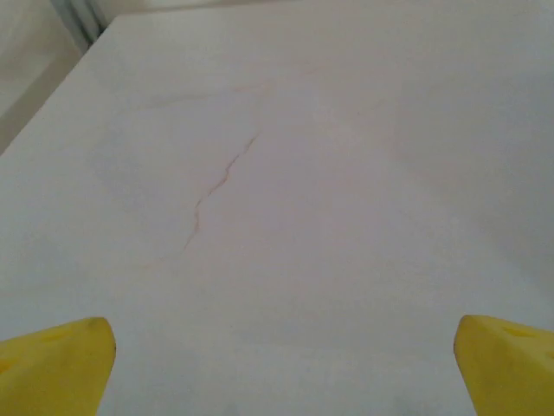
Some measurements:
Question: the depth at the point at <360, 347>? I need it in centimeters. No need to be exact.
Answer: 15

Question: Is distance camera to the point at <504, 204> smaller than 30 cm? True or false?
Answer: True

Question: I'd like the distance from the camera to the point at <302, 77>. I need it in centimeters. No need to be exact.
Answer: 28

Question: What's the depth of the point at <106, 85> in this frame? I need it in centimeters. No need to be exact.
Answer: 31

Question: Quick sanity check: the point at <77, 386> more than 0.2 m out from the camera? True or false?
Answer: False

